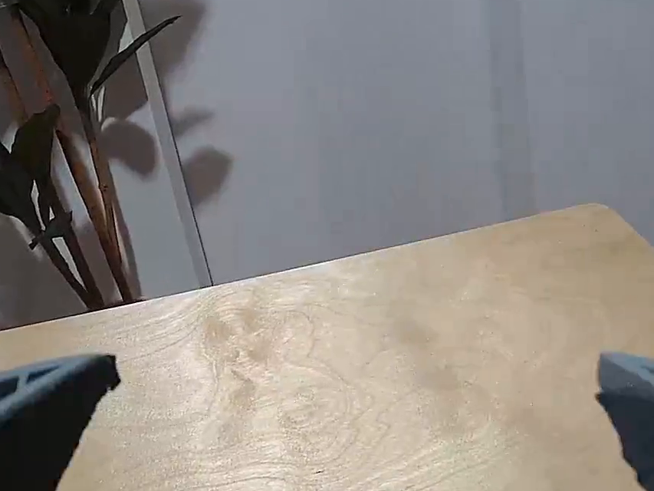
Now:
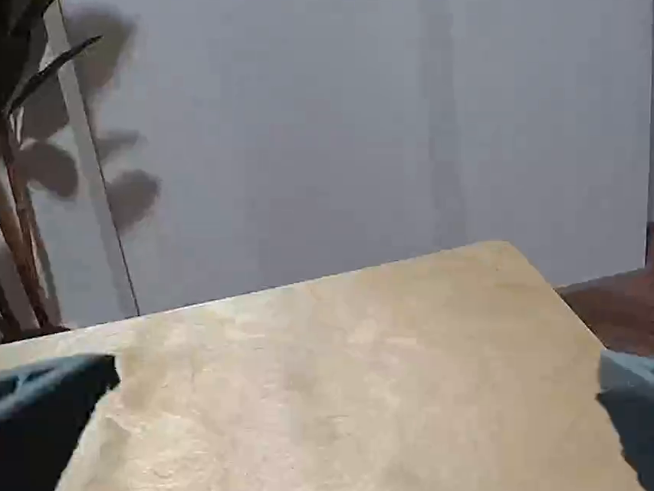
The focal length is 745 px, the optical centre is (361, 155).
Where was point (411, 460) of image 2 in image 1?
[530, 406]
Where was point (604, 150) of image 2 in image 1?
out of view
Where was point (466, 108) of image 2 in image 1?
[535, 82]
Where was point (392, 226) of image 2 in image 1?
[460, 201]
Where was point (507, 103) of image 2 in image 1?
[575, 76]
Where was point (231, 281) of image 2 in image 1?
[302, 256]
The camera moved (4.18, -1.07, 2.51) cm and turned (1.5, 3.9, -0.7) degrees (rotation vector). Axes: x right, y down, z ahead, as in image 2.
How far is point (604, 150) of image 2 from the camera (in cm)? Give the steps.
Same point in image 1: out of view, so can't triangulate
Estimated depth ≈ 176.2 cm
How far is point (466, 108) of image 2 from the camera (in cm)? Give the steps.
Same point in image 1: (535, 82)
Lens distortion: small
With the camera's turn undone = (535, 82) rotated by (-1.5, -3.9, 0.7) degrees = (483, 104)
Parallax in x = 483 - 466 = 17 px
Pixels from centre = 483 - 361 = 122 px
Depth = (focal length · move right - pixels from centre · move ahead) / parallax = (745 · 4.18 - 122 · 2.51) / 17 = (3114.1 - 306.22) / 17 = 2807.88 / 17 = 165.2 cm
